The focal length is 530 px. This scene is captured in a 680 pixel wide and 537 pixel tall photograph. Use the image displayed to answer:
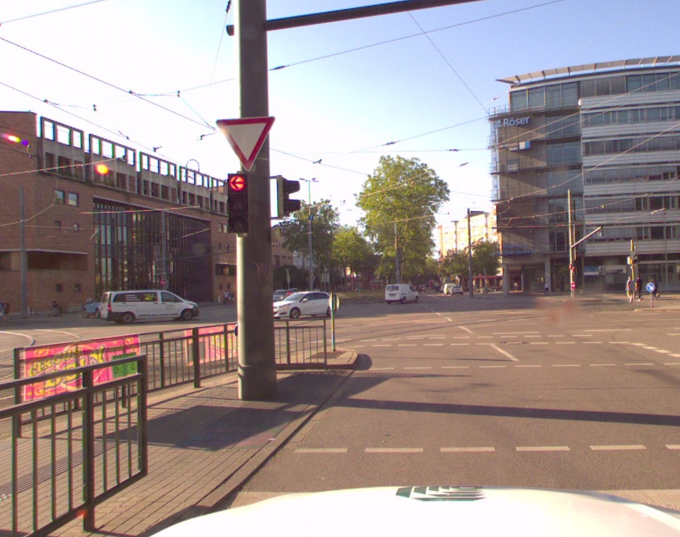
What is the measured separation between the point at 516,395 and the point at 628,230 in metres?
56.2

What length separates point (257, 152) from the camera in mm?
7873

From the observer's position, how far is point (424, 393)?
752cm

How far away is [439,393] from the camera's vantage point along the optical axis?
754 centimetres

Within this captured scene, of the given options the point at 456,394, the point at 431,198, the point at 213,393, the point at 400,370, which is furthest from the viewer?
the point at 431,198

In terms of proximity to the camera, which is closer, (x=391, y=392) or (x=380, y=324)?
(x=391, y=392)

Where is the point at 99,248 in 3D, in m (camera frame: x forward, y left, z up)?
(67.92, 26.92, 2.14)

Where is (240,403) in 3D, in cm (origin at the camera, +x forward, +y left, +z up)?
(758, 128, -182)

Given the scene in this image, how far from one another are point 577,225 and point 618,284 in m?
8.06

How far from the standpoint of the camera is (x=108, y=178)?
71.7 m

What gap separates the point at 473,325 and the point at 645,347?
26.9ft

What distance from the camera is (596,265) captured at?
5764 centimetres

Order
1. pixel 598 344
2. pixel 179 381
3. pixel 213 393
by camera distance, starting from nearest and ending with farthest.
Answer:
1. pixel 213 393
2. pixel 179 381
3. pixel 598 344

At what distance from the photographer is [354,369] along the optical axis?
10258 mm

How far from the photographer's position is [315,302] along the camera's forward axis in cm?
3064

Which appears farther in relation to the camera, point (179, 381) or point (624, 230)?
point (624, 230)

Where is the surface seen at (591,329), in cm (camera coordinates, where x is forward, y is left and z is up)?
(1614, -819, -194)

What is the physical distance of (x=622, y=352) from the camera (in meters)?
10.8

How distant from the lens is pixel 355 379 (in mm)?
9074

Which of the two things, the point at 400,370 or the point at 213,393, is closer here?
the point at 213,393

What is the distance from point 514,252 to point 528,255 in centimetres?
194

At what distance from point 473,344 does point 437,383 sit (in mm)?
5727

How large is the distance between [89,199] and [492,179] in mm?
46423
